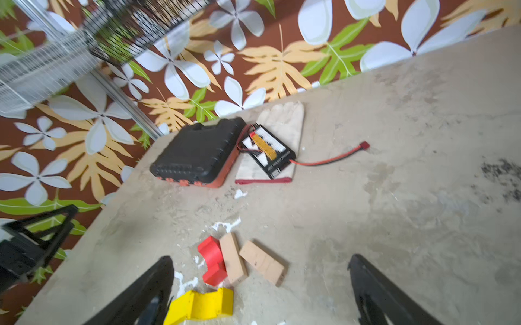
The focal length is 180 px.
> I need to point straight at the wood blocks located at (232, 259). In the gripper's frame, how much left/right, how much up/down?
left by 1.6 inches; down by 6.8 inches
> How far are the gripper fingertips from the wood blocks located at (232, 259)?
approx. 8.8 inches
